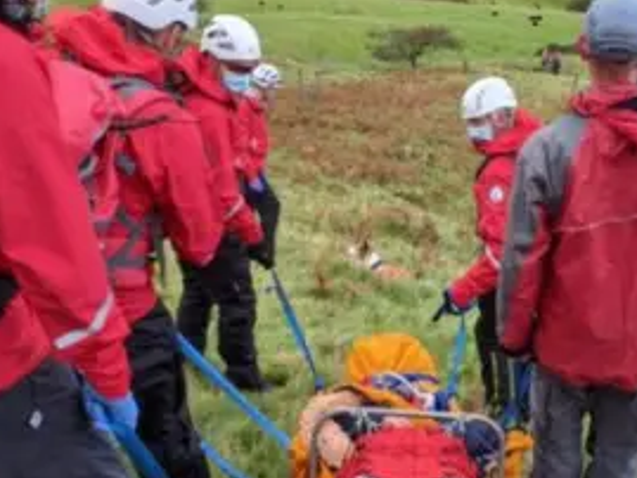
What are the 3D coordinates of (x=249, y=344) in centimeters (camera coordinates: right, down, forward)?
(-56, 88, 967)

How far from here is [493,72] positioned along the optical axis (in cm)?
4350

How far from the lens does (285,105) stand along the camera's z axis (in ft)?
107

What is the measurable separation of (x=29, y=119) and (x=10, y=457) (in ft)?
3.81

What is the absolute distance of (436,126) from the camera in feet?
98.1

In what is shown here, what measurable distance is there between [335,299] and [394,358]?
6164mm

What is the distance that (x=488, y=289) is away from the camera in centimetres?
766

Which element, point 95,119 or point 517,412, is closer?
point 95,119

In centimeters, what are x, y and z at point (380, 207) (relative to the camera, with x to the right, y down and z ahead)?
(108, -56, 1999)

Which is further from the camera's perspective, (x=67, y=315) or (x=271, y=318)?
(x=271, y=318)

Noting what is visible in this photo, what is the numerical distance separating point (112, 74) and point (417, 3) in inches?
2517

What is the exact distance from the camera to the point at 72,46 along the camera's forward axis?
20.1 ft

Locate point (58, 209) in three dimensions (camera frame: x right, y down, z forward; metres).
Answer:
(-0.77, -0.09, 3.60)

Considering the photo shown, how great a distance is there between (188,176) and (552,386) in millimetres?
2269

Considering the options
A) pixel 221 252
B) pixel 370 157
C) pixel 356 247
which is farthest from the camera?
pixel 370 157

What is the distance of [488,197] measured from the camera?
7657mm

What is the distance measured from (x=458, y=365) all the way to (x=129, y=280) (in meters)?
3.61

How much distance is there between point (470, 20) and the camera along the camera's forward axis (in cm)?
6067

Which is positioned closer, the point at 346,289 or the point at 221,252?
the point at 221,252

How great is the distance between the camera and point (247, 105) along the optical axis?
35.9ft

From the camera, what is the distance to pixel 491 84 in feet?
27.2

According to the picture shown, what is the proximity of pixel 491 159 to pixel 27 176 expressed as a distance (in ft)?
15.4

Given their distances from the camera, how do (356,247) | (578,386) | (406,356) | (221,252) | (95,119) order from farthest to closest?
(356,247)
(221,252)
(406,356)
(578,386)
(95,119)
